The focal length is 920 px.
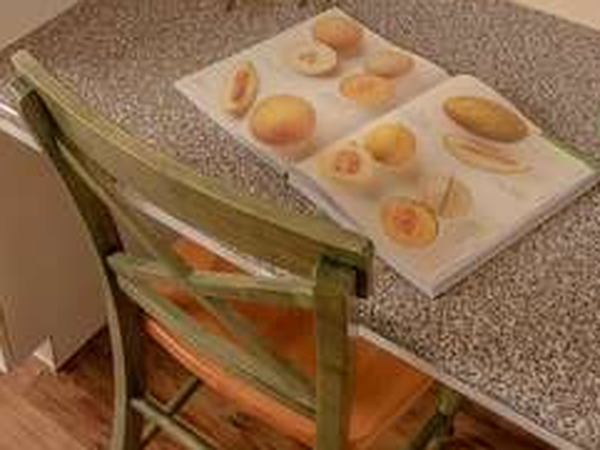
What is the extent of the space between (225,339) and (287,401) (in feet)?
0.35

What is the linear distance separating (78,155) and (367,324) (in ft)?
1.03

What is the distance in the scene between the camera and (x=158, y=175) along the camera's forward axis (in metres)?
0.73

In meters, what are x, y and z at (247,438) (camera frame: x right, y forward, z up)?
(-0.09, 1.60, -0.36)

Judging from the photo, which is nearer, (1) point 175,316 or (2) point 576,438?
(2) point 576,438

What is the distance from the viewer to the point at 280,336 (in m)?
1.16

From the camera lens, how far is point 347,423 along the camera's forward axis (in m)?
0.98

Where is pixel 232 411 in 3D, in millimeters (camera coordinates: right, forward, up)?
(-122, 1641, -323)

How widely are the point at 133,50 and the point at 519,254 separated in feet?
1.76

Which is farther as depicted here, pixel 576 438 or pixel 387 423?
pixel 387 423

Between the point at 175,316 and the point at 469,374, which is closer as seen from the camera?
the point at 469,374

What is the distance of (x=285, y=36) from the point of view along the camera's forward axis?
3.87ft

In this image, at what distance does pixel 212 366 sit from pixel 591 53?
61 cm

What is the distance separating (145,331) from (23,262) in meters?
0.29

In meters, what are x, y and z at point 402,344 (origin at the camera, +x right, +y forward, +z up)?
(0.09, 0.86, -0.10)

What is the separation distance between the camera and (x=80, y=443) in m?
1.58

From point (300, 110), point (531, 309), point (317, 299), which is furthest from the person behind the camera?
point (300, 110)

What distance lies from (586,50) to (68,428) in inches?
40.5

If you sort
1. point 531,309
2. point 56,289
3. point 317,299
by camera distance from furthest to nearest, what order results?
point 56,289
point 531,309
point 317,299

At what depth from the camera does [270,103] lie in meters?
1.06

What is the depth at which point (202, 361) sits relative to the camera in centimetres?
114

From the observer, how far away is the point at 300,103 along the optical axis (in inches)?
42.0

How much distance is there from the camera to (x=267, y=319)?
1180 mm
